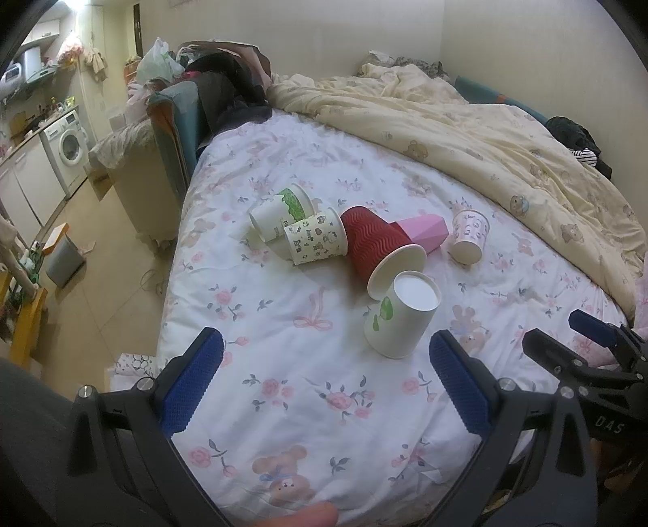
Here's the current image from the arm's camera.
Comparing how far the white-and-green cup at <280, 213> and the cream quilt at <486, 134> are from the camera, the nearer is the white-and-green cup.
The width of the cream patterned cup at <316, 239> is 7 cm.
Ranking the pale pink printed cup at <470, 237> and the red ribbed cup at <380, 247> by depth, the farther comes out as the pale pink printed cup.
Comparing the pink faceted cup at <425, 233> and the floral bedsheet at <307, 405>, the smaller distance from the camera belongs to the floral bedsheet.
